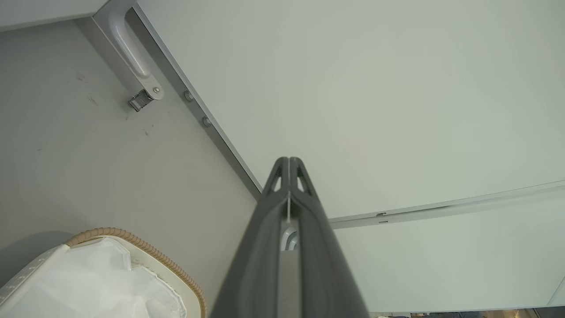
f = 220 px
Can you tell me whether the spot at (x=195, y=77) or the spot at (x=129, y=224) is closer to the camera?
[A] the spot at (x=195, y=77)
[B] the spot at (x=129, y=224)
B
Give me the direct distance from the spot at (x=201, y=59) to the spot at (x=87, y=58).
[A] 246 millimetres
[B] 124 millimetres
A
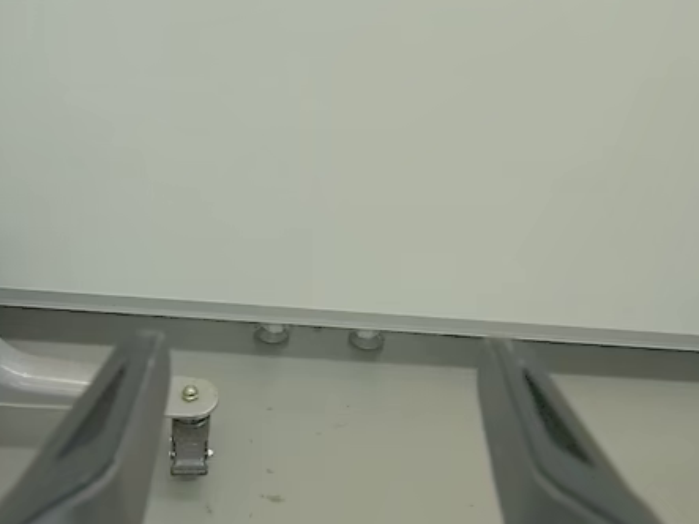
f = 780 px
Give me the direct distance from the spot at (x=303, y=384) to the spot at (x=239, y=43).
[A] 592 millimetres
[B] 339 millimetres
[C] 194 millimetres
B
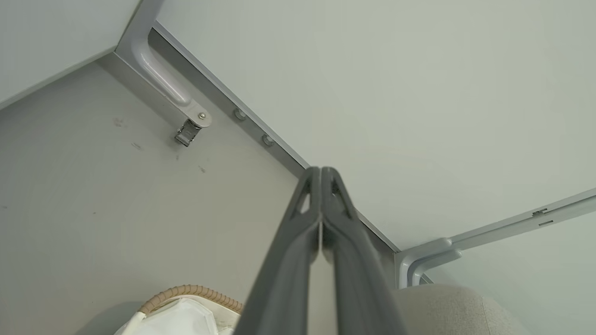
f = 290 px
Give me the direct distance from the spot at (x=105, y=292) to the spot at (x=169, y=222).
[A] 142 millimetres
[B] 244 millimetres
A
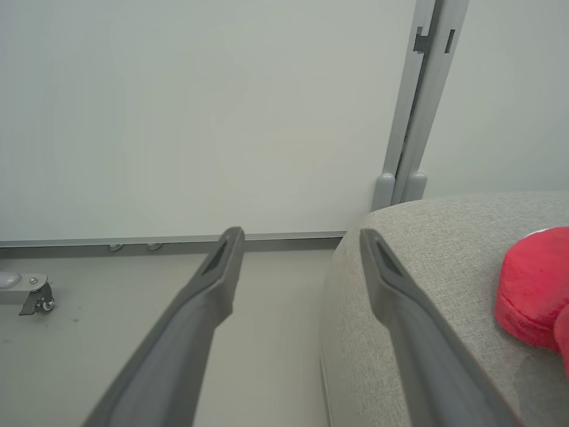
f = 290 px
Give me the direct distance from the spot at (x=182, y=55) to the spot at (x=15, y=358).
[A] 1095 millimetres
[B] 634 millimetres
B
